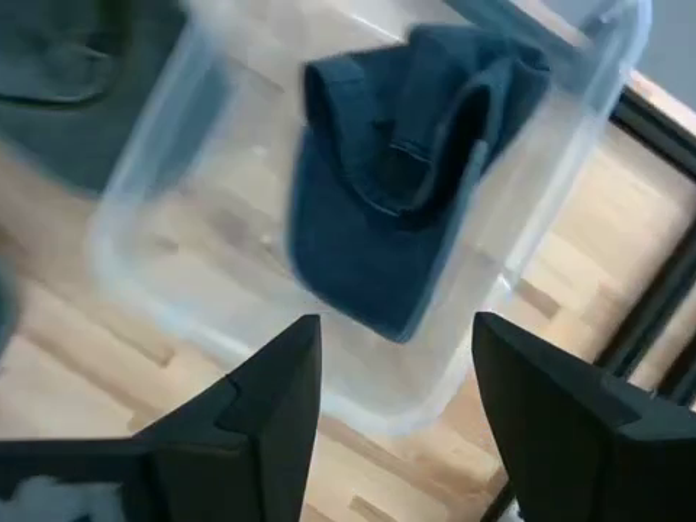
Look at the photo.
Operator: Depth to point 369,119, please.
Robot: The camera is 12.6 inches from point 369,119.
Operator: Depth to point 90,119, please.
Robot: The camera is 13.4 inches from point 90,119.
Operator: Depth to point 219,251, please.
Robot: The camera is 14.4 inches from point 219,251.
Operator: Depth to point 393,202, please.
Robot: The camera is 12.9 inches from point 393,202.
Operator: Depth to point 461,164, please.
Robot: The camera is 10.0 inches from point 461,164.
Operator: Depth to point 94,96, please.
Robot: The camera is 13.4 inches from point 94,96.
